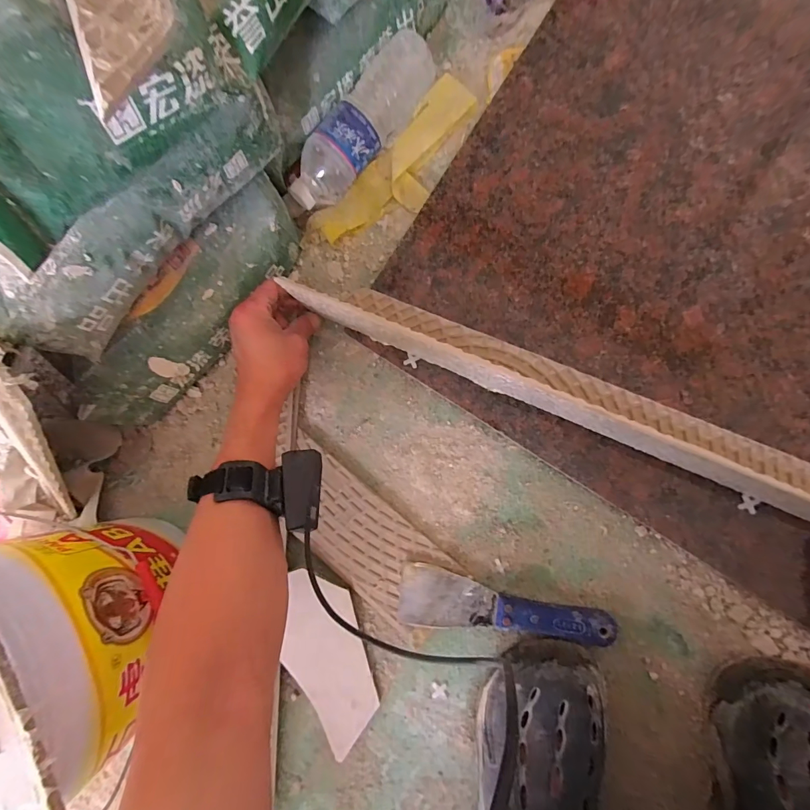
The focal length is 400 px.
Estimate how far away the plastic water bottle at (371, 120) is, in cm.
46.9
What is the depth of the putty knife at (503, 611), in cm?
42.7
